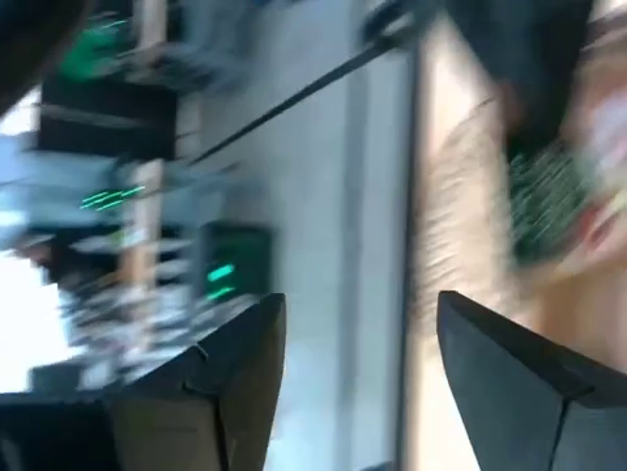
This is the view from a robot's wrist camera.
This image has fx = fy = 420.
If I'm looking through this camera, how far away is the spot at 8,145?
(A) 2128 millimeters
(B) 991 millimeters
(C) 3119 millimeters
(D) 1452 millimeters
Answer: C
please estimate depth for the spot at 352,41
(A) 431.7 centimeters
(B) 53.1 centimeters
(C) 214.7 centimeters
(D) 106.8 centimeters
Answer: C
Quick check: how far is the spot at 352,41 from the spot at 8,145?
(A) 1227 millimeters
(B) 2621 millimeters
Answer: B
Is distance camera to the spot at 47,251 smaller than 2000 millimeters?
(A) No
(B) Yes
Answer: A
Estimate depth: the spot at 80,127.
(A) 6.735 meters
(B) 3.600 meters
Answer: B
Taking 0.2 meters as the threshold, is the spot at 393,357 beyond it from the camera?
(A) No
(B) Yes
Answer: B
